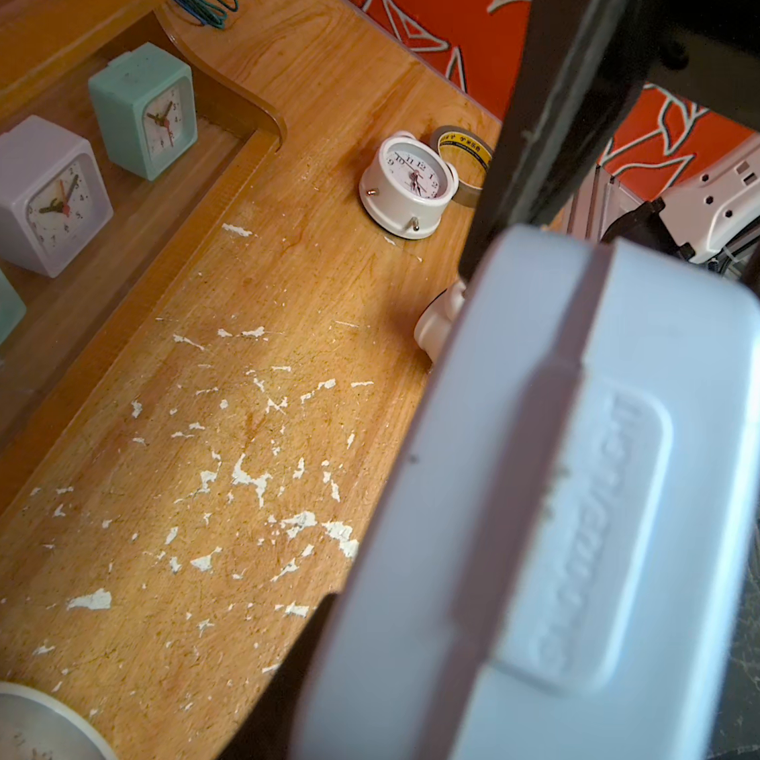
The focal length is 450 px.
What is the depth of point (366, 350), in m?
0.380
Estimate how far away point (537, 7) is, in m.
0.084
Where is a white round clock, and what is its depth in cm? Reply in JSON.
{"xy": [407, 181], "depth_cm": 42.9}
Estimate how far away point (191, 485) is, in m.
0.282
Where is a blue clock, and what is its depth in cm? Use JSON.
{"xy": [143, 89], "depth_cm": 28.6}
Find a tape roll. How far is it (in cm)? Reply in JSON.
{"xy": [452, 136], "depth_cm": 53.9}
